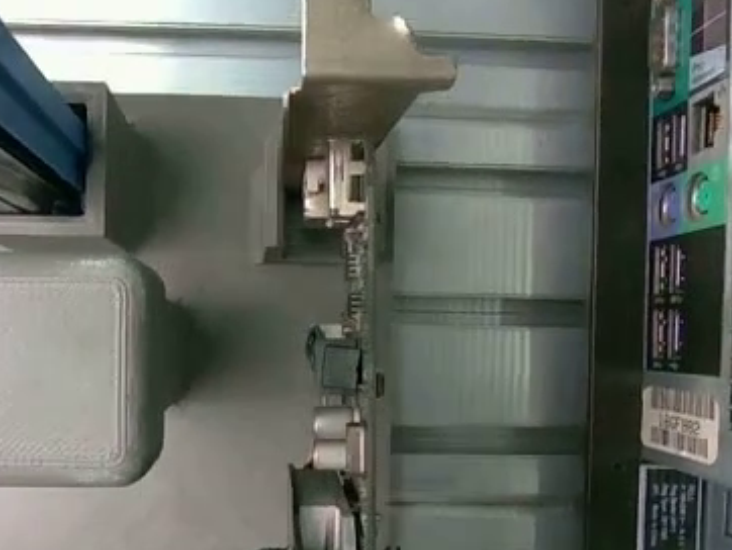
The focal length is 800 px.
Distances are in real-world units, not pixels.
<question>Distance from the point at <203, 61> to the point at <571, 474>? A rough figure will do.</question>
<answer>about 167 mm</answer>
<question>What's the range from the camera to the grey upright holder near <269, 225>? A rough figure will do.</question>
<answer>about 200 mm</answer>
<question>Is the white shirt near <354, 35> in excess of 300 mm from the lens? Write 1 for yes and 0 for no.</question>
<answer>No white shirt in view, so I can't say.</answer>
